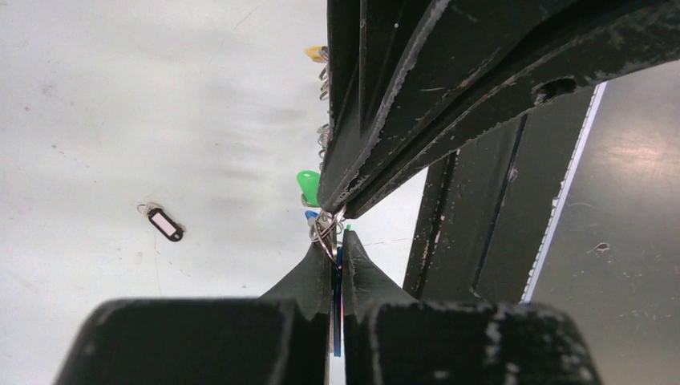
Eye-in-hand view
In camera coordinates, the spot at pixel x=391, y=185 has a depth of 0.113 meters.
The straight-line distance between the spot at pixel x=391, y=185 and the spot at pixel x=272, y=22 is 0.300 meters.
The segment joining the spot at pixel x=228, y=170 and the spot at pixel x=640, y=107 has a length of 0.438 meters.
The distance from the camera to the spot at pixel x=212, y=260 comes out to 0.426 meters.
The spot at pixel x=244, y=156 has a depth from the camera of 0.386 meters.
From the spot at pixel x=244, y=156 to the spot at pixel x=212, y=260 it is 0.141 meters.
